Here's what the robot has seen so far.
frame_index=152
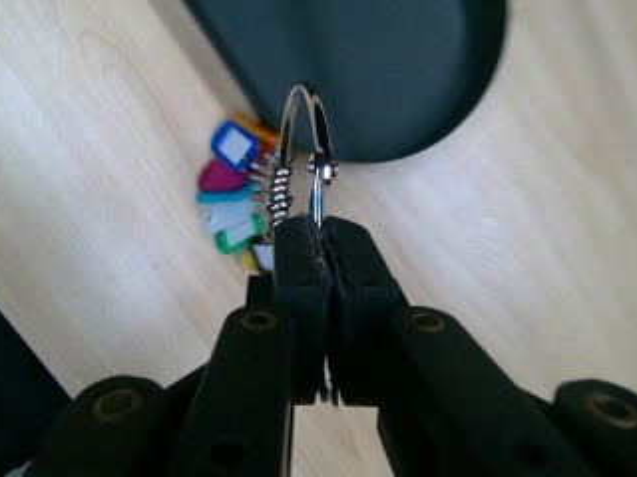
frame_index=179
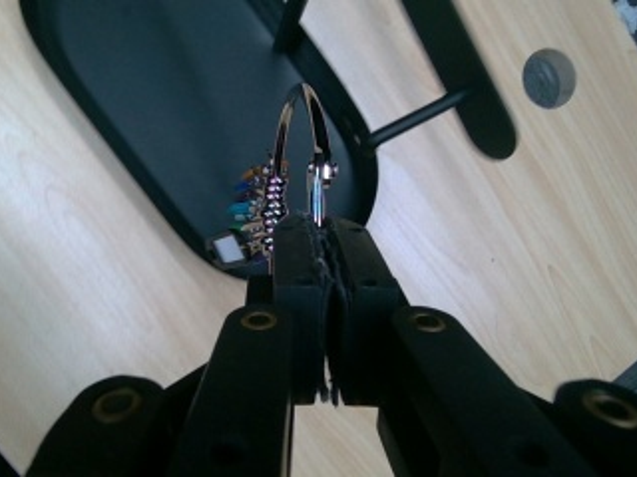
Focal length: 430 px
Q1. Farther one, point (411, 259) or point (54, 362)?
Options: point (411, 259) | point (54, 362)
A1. point (411, 259)

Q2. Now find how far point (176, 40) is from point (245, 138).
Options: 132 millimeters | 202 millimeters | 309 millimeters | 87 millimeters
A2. 87 millimeters

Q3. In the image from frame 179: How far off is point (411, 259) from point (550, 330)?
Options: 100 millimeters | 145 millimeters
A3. 145 millimeters

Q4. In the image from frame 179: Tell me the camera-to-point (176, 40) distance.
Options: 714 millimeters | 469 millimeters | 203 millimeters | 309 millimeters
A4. 309 millimeters

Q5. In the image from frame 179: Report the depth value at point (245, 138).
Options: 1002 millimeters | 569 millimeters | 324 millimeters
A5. 324 millimeters

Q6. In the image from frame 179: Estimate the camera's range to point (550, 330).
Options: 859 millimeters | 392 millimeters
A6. 392 millimeters

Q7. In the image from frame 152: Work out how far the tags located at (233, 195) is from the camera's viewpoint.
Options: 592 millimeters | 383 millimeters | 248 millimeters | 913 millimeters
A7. 248 millimeters

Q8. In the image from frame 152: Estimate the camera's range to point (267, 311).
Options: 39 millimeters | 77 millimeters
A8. 77 millimeters

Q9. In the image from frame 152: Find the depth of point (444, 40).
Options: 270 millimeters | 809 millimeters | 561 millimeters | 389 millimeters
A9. 270 millimeters

